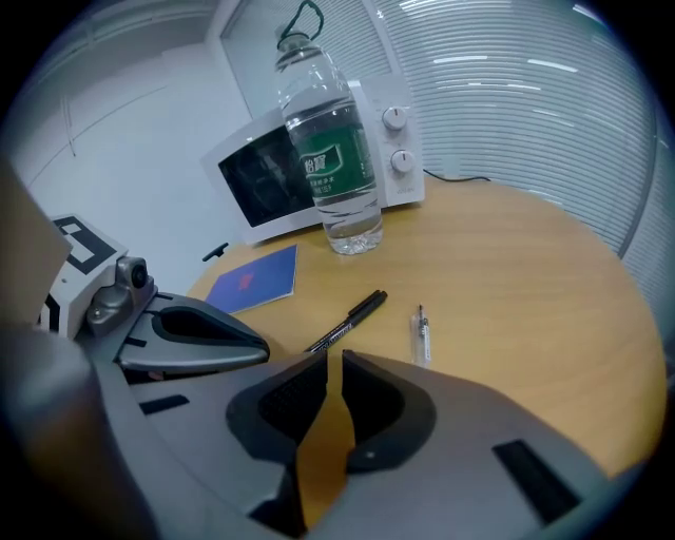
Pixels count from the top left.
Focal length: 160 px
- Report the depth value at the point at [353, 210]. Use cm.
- Looks like 19.0 cm.
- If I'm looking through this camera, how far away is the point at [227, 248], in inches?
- Its depth is about 46.1 in.
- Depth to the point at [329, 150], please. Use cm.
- Approximately 14.4 cm.
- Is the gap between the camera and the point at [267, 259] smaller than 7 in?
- Nope
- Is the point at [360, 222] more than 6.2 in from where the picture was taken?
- Yep
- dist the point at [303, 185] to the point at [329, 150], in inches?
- About 6.3 in apart.
